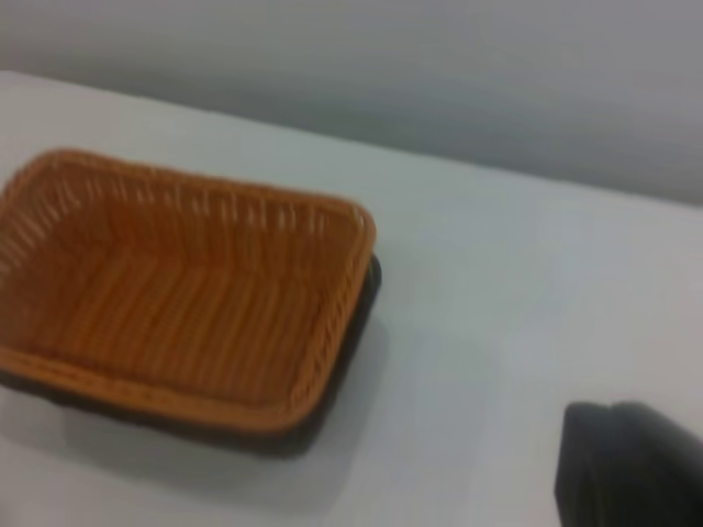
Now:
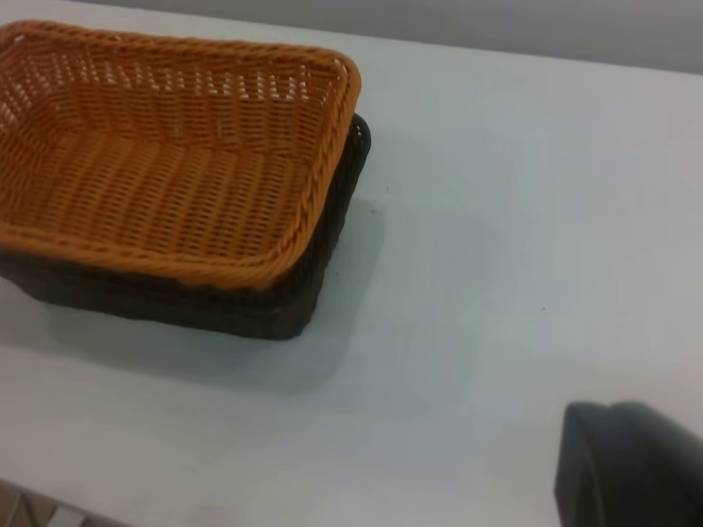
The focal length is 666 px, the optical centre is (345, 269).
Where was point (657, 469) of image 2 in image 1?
on the gripper
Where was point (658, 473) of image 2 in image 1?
on the gripper
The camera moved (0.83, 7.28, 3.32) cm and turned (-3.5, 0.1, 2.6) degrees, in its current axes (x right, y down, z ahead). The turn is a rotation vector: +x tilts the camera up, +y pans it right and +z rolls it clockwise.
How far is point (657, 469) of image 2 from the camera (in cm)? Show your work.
Match in image 1: it moves with the camera, so can't triangulate
Depth by eye ≈ 9.5 cm
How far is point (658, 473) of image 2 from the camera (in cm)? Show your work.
Match in image 1: it moves with the camera, so can't triangulate
Depth by eye ≈ 9.4 cm
